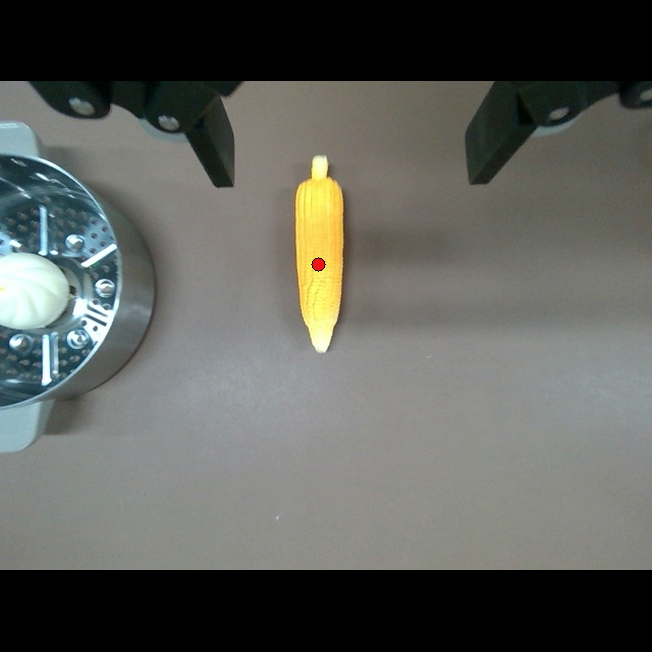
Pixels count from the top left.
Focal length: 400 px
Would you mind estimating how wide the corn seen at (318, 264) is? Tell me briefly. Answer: 0.046 m
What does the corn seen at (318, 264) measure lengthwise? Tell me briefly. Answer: 0.200 m end to end.
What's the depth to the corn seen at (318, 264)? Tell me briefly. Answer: Estimated at 0.378 m.
